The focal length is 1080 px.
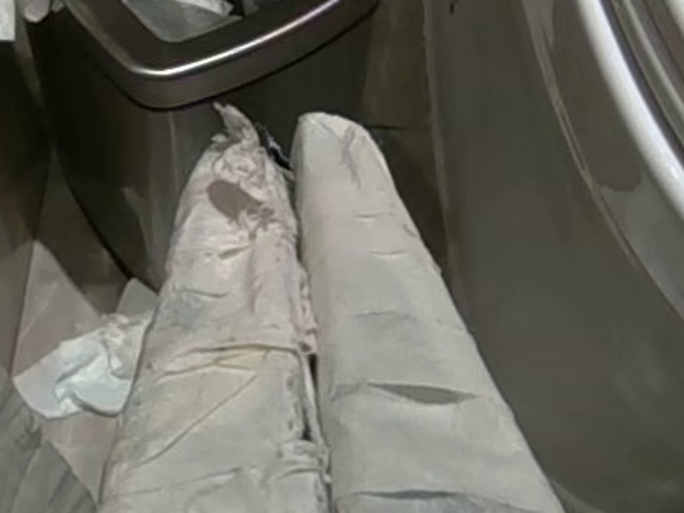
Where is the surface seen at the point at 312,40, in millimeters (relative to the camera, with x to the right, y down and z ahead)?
(-18, -117, 585)

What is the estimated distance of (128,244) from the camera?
2.416 ft

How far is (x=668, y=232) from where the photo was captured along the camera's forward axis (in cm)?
40.5

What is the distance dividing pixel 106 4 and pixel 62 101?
0.310ft

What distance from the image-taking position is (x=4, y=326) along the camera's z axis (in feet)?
2.482

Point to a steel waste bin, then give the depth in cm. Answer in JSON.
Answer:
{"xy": [197, 45], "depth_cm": 56.4}

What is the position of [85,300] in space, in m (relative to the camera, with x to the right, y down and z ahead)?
(-0.197, 0.034, 0.806)

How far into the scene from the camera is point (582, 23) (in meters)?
0.438

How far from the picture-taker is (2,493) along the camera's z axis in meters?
0.363

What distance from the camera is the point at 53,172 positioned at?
2.776 ft

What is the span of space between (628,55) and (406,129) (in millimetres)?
503

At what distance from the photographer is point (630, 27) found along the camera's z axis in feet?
1.358

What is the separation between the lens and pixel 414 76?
949 mm
